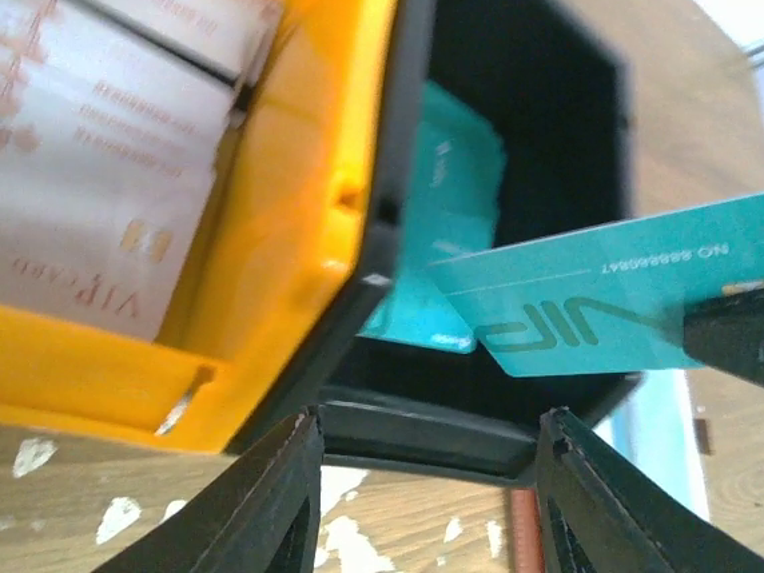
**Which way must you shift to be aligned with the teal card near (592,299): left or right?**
Right, judging by the image.

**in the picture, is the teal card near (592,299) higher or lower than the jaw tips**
In the picture, the teal card near (592,299) appears higher than the jaw tips.

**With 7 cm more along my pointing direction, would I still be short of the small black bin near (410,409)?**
no

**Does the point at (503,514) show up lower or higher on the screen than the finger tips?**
In the photo, the point at (503,514) appears lower than the finger tips.

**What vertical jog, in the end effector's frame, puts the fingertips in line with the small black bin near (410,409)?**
It's 1.4 in down.

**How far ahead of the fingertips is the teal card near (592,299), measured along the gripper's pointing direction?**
1.8 in more.

